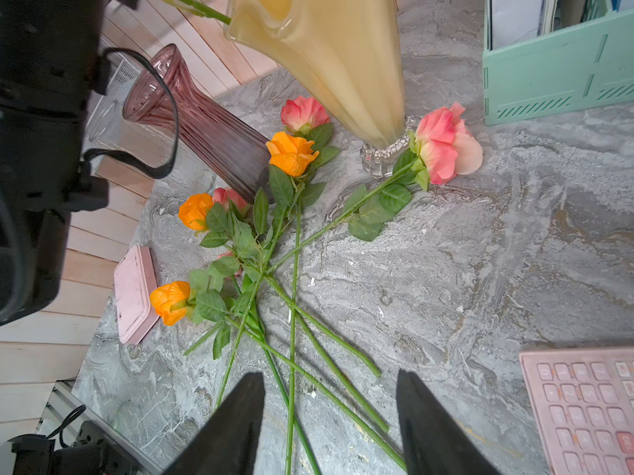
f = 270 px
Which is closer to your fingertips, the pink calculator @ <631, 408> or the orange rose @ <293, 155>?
The pink calculator.
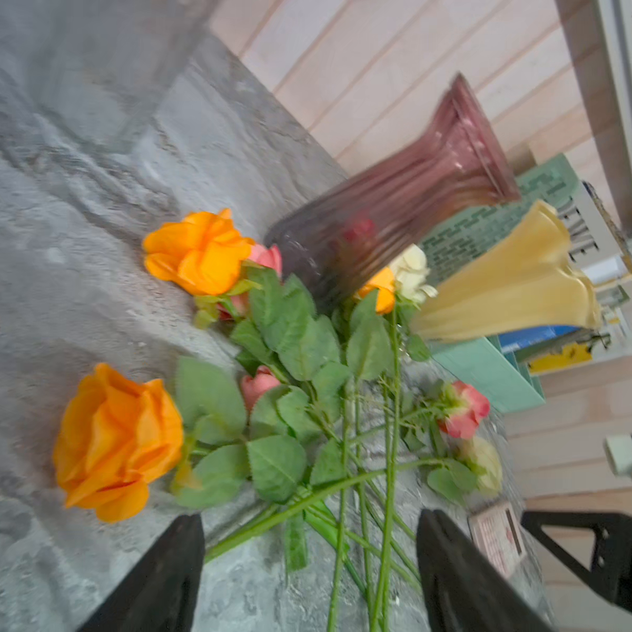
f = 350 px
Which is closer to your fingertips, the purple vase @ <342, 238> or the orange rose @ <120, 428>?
The orange rose.
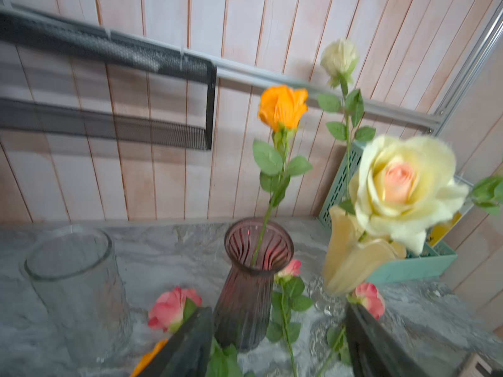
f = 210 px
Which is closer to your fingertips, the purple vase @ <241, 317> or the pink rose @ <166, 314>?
The purple vase.
